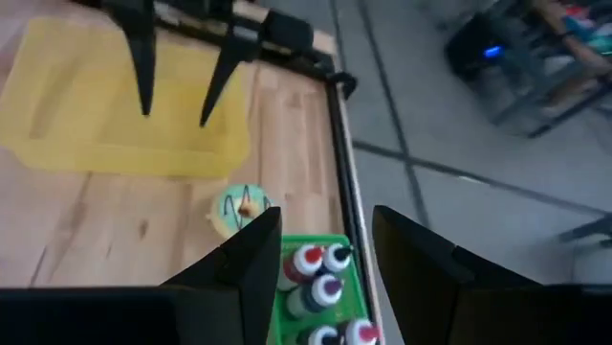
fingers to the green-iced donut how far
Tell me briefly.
Approximately 30.8 cm.

